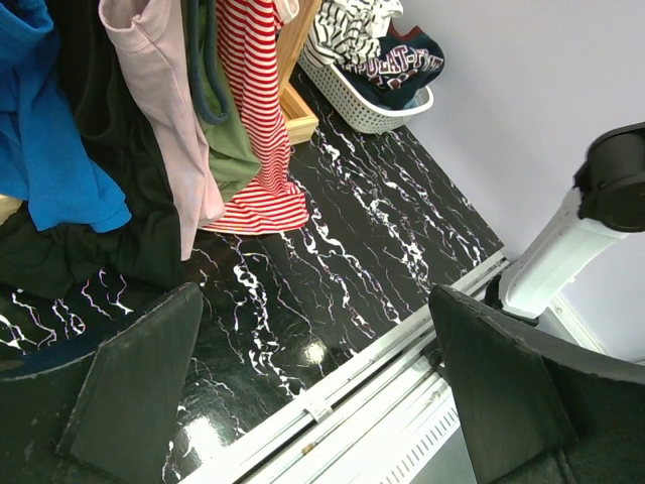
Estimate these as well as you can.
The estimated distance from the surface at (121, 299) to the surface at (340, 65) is 605 mm.
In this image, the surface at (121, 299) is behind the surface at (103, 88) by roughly 136 mm.
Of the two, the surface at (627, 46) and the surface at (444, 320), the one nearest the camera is the surface at (444, 320).
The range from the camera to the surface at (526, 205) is 826 mm.
